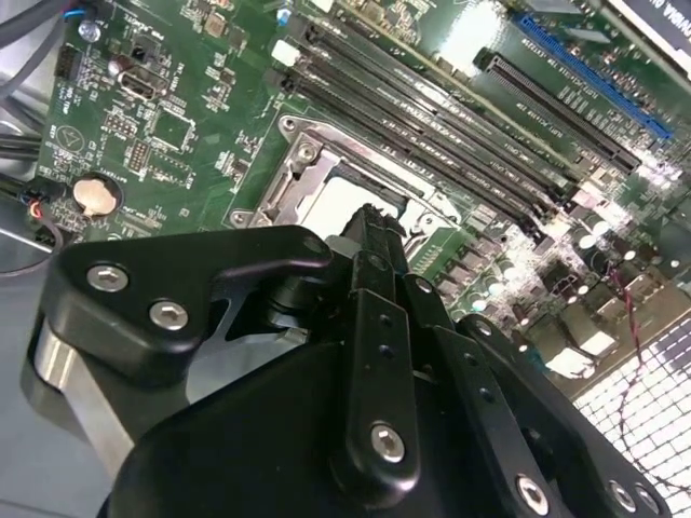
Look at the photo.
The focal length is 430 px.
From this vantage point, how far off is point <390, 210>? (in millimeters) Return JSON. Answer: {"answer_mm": 210}
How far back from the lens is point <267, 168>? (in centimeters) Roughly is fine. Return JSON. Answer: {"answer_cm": 21}
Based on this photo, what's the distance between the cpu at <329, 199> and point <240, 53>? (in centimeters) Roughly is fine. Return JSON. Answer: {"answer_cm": 7}
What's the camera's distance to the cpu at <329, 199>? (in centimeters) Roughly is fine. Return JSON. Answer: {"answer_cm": 21}
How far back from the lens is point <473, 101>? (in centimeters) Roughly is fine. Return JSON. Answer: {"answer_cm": 19}
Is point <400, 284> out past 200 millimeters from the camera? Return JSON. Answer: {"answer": false}
